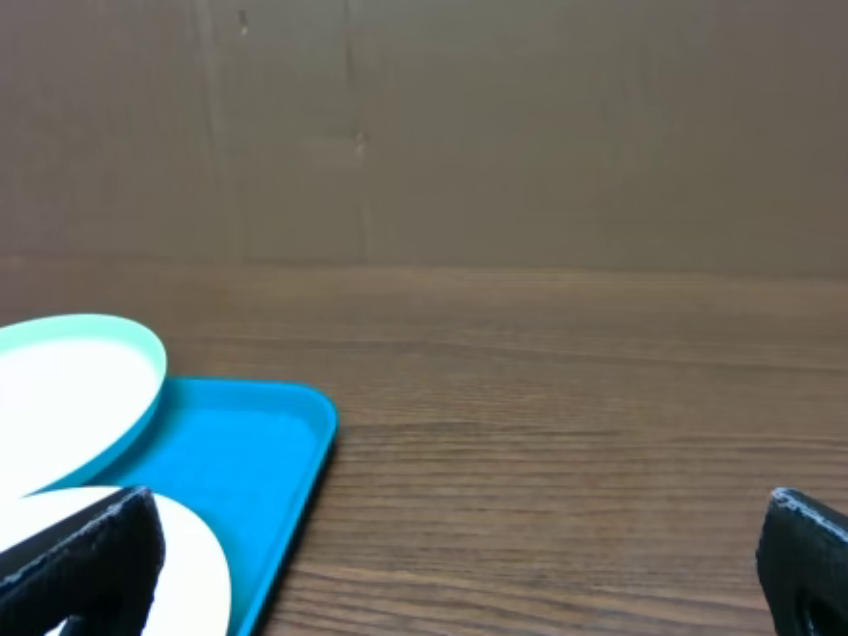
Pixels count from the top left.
How much space is there between your fingertips and the light blue plate at [2, 411]? Roughly is fine.

43 cm.

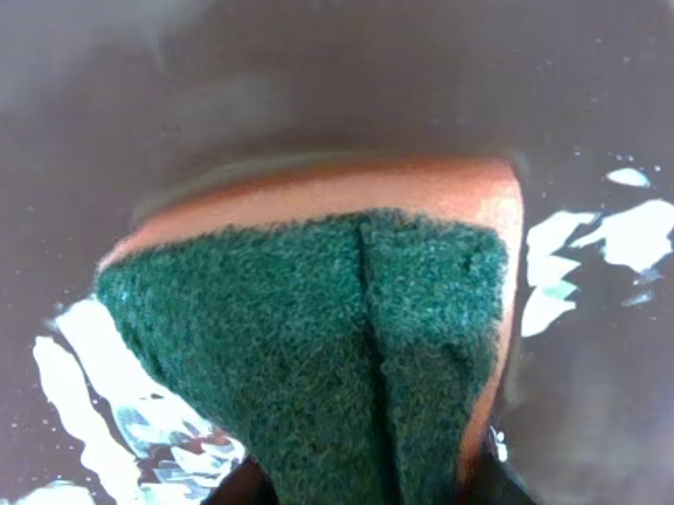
How much space is there between your fingertips and the sponge at [321, 347]? Roughly is fine.

4 cm.

